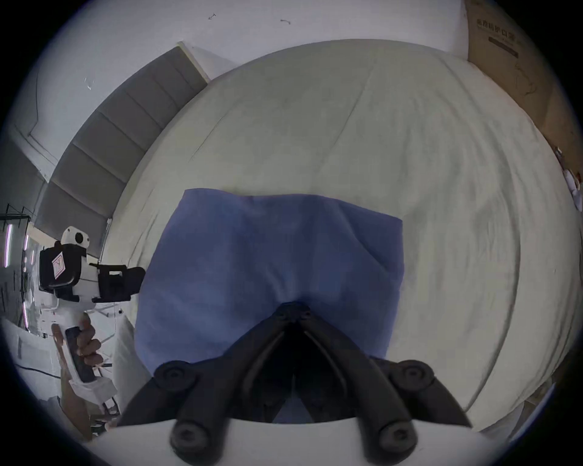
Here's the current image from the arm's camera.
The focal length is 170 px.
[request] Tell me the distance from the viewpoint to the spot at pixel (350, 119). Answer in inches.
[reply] around 6.8 in
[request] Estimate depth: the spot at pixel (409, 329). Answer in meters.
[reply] around 0.089 m
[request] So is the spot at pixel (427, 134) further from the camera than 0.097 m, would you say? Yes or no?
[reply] yes
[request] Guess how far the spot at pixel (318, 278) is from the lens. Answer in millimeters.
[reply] around 119 mm
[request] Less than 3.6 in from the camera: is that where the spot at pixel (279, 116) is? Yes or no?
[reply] no
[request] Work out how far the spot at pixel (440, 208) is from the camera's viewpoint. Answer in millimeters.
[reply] around 107 mm
